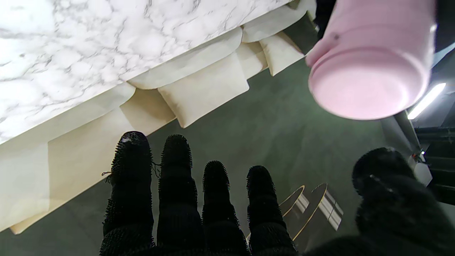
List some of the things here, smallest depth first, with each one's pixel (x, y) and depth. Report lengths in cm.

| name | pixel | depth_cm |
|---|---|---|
| beige cushion | [24, 192] | 41.7 |
| beige cushion | [78, 158] | 48.3 |
| beige cushion | [146, 111] | 58.4 |
| beige cushion | [192, 61] | 63.9 |
| beige cushion | [191, 97] | 65.2 |
| beige cushion | [251, 57] | 74.9 |
| beige cushion | [267, 25] | 75.5 |
| beige cushion | [280, 52] | 79.5 |

